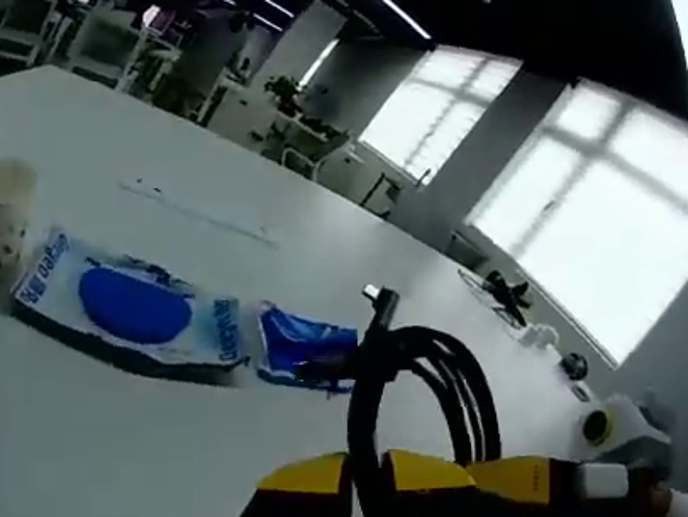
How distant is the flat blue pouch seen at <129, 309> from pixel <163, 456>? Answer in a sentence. I'd say 13 centimetres.
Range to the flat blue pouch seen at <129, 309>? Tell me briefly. Around 26 centimetres.
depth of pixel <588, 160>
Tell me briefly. Somewhere near 222 centimetres.
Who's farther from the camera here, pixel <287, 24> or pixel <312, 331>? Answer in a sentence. Pixel <287, 24> is more distant.
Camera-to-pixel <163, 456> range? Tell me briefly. 19 centimetres, roughly.
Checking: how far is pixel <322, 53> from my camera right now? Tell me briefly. 539 centimetres.
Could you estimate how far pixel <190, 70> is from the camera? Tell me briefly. 228 centimetres, roughly.
